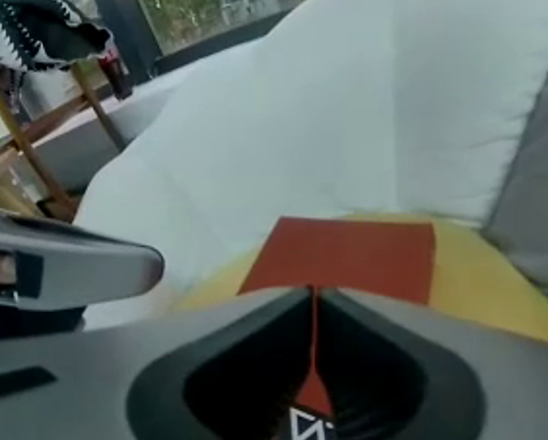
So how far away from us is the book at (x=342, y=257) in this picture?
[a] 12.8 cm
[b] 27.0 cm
[b]
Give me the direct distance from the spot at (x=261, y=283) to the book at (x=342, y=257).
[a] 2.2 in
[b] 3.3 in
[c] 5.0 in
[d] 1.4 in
[b]
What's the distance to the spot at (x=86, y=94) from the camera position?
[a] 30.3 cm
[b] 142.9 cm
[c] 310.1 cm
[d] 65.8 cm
[d]
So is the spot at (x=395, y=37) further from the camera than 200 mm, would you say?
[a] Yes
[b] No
[a]
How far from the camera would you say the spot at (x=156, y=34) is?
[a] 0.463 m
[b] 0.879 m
[b]
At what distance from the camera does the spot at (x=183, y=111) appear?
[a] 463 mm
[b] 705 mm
[a]
